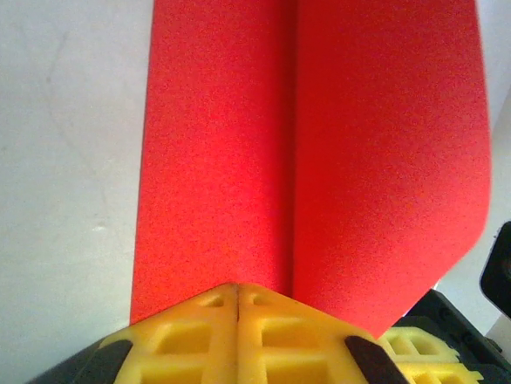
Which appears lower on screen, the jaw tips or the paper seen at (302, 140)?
The jaw tips.
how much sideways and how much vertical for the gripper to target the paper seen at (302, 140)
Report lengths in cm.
1.8 centimeters to the right; 3.8 centimeters up.
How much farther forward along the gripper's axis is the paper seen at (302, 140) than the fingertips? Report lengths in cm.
About 2.5 centimeters.
